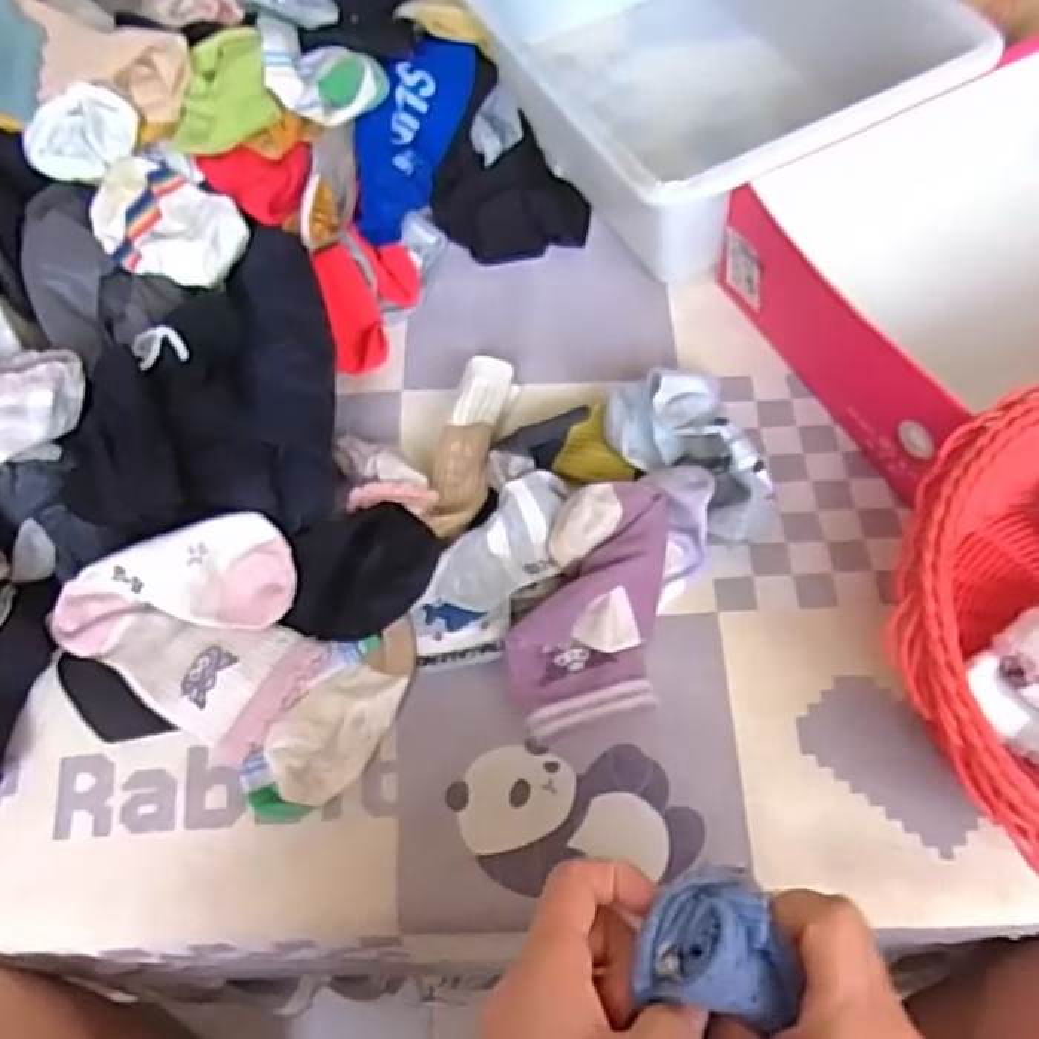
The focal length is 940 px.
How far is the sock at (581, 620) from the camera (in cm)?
54.6
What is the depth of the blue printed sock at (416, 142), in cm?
68.4
